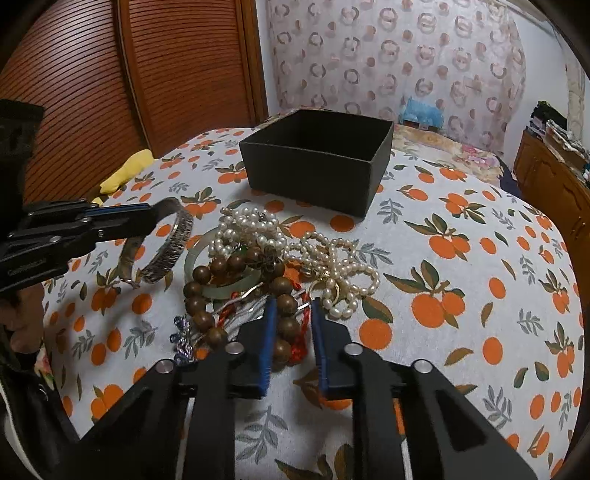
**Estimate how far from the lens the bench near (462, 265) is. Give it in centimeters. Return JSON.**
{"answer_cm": 15.2}

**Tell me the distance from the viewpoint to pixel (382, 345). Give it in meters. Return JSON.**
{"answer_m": 0.121}

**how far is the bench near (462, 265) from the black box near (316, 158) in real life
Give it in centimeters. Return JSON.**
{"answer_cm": 15.1}

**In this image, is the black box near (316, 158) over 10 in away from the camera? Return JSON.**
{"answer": false}

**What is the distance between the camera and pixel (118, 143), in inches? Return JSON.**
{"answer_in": 25.0}

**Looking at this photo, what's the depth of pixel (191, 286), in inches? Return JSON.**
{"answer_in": 5.6}

